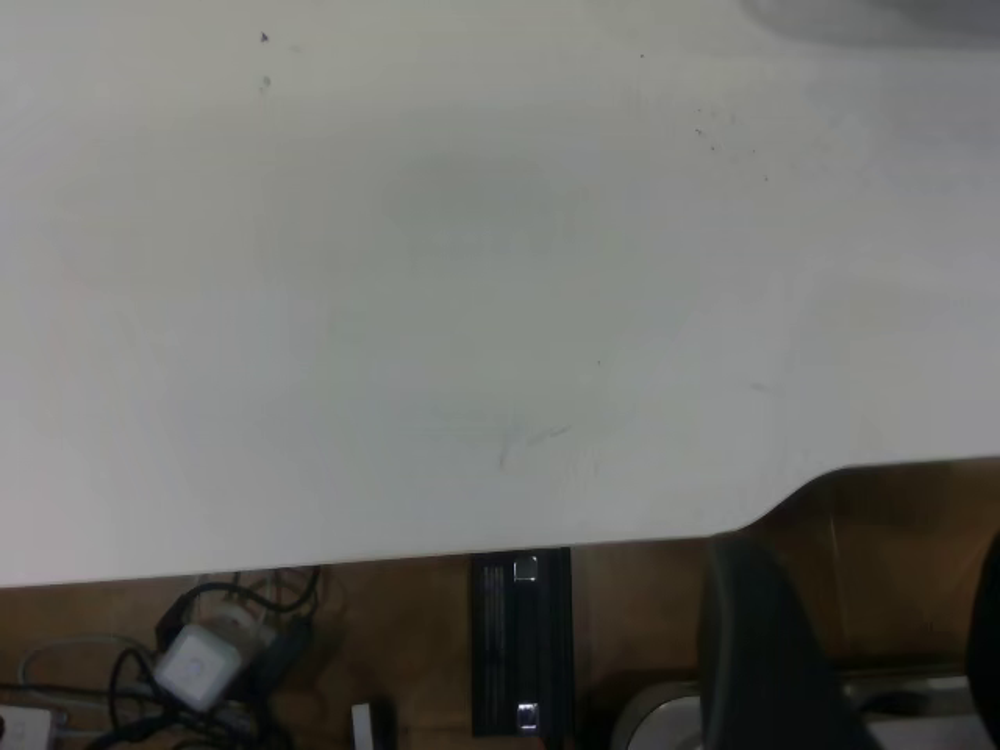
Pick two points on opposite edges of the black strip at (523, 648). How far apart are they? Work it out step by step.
Real span ≈ 11.6 cm
Opposite edges: (472, 650), (572, 647)
Span in the image = √((572 − 472)² + (650 − 647)²) = 100 px
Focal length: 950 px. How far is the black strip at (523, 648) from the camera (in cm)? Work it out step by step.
Depth = focal length × real span / span in the image = 950 × 11.6 / 100 = 110.2 cm
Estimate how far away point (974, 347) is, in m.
0.414
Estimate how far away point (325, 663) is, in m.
1.124
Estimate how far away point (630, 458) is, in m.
0.403
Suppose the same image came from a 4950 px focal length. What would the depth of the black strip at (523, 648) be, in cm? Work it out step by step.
Depth = focal length × real span / span in the image = 4950 × 11.6 / 100 = 574.2 cm
